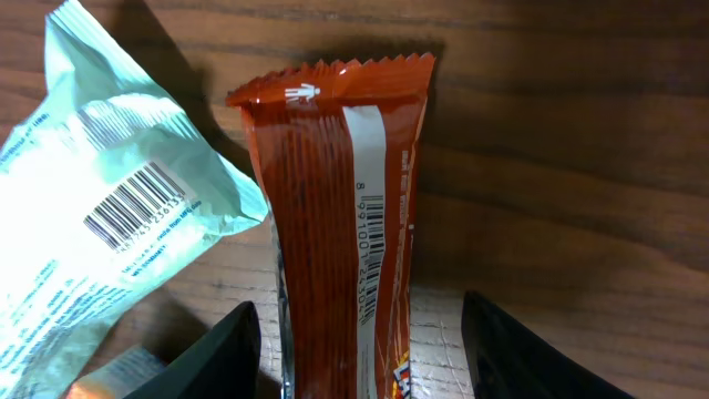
range to pixel [67, 369]: 113 millimetres
depth at pixel [207, 280]: 123 millimetres
pixel [503, 184] depth estimate: 103 millimetres
pixel [185, 306] depth estimate: 126 millimetres
line length pixel [67, 369] to pixel [337, 200]: 105 millimetres
lens-to-pixel [608, 43] distance: 96 millimetres
